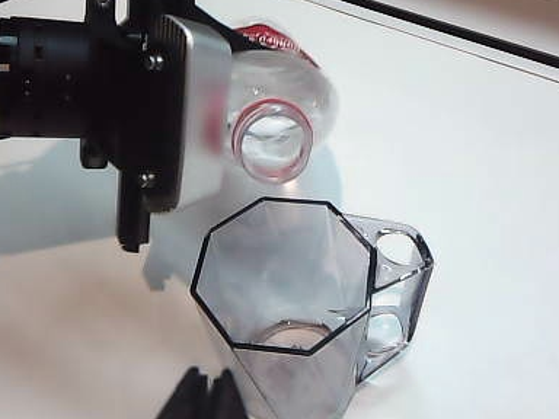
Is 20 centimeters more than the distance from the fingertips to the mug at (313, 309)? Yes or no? no
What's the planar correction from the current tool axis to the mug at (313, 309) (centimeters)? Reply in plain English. To center the mug at (313, 309) on the tool axis, the gripper moves 2.6 centimeters to the right and 19.0 centimeters down.
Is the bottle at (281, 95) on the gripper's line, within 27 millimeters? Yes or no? no
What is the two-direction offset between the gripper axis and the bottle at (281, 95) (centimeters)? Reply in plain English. To line the gripper up with the bottle at (281, 95) in its own frame, it should move 0.8 centimeters to the right and 4.7 centimeters down.
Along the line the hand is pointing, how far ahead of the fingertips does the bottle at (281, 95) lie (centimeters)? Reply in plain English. The approach-axis offset between the TCP and the bottle at (281, 95) is 18.5 centimeters.
